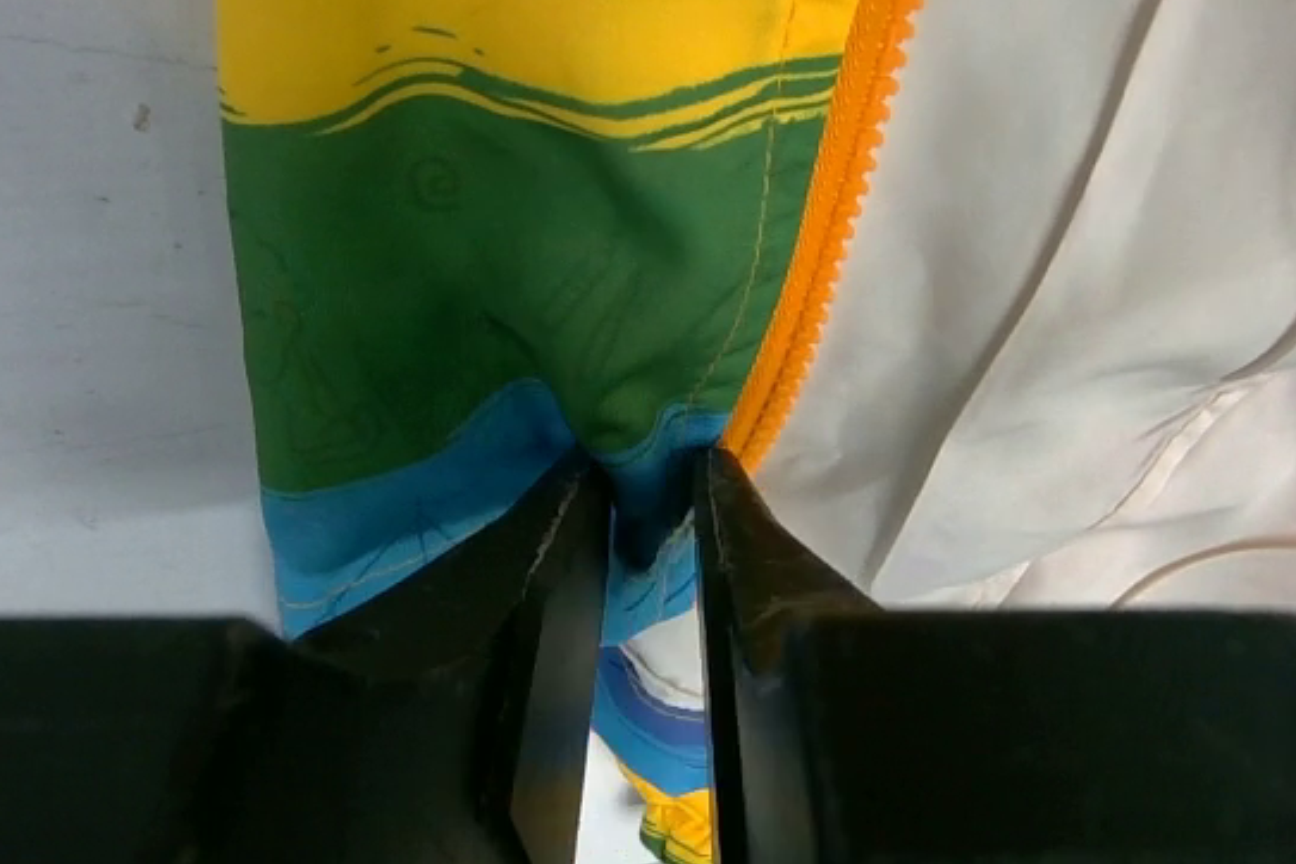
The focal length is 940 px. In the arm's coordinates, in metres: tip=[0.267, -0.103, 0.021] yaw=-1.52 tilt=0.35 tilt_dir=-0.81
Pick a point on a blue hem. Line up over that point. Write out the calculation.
Blue hem: at (395, 521)
Going straight down, the gripper lands at: (641, 436)
Offset right in the picture ≈ -0.039 m
Offset up in the picture ≈ 0.009 m, ignoring height (the point only appears below the landing spot because of the viewpoint)
Picture right, in the arm's axes = (cos(yaw), sin(yaw)) = (cos(-1.52), sin(-1.52)) = (0.051, -0.999)
Picture up, in the arm's axes = (-sin(yaw), cos(yaw)) = (0.999, 0.051)
Move = offset right × picture right + offset up × picture up = -0.039 × (0.051, -0.999) + 0.009 × (0.999, 0.051) = (0.007, 0.039) m
Goal = tip + move = (0.267, -0.103) + (0.007, 0.039) = (0.274, -0.064) m
Distance to move = √(0.007² + 0.039²) = 0.040 m
Lined up to begin with (within 0.02 m)? 0.040 ≥ 0.02, so no
